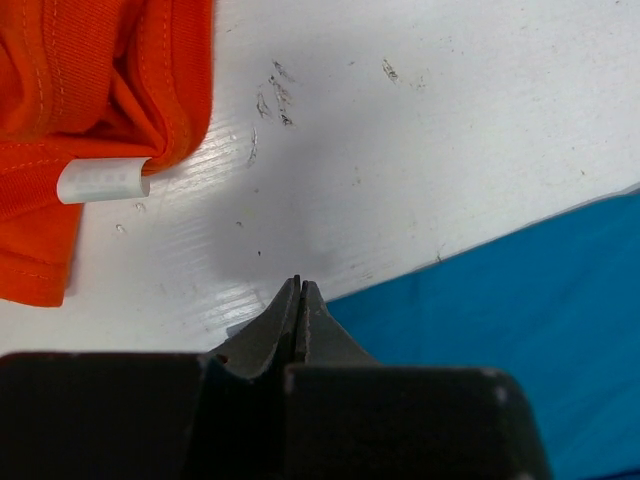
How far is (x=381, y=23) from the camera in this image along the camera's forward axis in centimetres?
15.5

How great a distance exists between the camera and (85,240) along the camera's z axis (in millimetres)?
162

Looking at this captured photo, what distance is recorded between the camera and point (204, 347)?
182 mm

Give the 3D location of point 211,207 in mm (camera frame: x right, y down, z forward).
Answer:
(-45, -15, 165)

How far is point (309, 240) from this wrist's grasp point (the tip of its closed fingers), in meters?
0.032

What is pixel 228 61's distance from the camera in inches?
5.94

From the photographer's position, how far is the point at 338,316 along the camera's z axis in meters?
0.187

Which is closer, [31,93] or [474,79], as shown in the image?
[31,93]

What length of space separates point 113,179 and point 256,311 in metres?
0.087

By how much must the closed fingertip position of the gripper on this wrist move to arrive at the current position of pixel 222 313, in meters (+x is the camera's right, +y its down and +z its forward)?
(-0.038, 0.015, 0.030)

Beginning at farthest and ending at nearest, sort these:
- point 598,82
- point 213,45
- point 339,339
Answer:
1. point 598,82
2. point 213,45
3. point 339,339

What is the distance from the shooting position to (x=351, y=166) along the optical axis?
0.169 metres

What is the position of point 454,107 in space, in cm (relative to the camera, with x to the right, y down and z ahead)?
(5.9, -5.8, 16.8)

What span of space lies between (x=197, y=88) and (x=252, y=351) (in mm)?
110

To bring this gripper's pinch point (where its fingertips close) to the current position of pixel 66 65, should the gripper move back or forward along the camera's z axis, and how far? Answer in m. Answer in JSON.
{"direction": "back", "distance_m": 0.040}

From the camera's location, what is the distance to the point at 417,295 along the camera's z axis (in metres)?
0.190

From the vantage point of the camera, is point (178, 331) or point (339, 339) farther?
point (178, 331)

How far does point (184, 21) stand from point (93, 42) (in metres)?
0.039

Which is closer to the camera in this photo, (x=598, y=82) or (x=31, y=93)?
(x=31, y=93)

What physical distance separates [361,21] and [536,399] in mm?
211

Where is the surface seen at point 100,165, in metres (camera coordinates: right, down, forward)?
(-0.069, -0.024, 0.123)

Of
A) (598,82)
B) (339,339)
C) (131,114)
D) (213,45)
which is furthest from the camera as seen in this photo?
(598,82)

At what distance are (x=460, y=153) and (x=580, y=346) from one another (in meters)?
0.130

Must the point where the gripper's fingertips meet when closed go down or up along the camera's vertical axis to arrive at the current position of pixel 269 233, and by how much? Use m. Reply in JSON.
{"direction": "up", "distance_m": 0.022}

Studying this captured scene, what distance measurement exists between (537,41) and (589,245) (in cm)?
10.3

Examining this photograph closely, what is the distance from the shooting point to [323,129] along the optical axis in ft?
0.536

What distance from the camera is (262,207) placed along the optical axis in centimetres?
16.9
